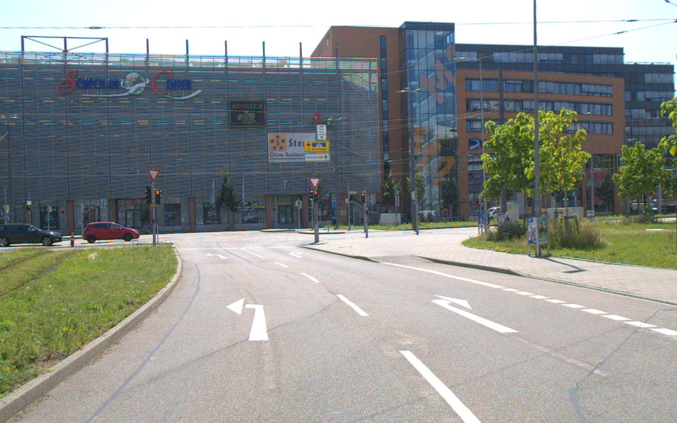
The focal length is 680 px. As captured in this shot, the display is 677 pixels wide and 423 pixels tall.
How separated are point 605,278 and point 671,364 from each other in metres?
9.28

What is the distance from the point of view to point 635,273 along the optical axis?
16.1 m

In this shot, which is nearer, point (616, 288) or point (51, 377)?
point (51, 377)

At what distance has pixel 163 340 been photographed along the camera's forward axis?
8995mm

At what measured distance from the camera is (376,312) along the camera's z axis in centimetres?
1127

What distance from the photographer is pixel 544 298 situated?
12621mm

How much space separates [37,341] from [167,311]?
3.32 metres

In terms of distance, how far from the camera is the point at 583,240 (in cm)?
2497

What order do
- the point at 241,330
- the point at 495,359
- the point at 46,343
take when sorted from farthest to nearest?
the point at 241,330 > the point at 46,343 > the point at 495,359

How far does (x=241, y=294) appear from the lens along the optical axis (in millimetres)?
14363

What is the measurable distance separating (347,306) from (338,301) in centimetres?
94

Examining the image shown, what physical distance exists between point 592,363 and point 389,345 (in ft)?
7.76

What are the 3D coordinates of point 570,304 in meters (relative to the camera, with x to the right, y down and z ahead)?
(4.01, 1.53, 11.80)

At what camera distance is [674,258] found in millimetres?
19037

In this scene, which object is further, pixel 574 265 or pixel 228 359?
pixel 574 265

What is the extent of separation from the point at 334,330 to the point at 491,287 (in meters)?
6.63

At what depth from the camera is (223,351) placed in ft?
26.4

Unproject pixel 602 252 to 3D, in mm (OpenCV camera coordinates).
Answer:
(8420, 1241, 21742)

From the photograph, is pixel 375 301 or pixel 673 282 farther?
pixel 673 282

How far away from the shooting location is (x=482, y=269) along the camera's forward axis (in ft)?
67.5

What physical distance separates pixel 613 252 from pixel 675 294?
29.7 ft

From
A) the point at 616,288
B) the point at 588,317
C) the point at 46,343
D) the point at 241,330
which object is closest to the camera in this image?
the point at 46,343

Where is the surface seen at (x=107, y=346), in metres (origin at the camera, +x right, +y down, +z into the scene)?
(-2.76, 1.54, 8.18)
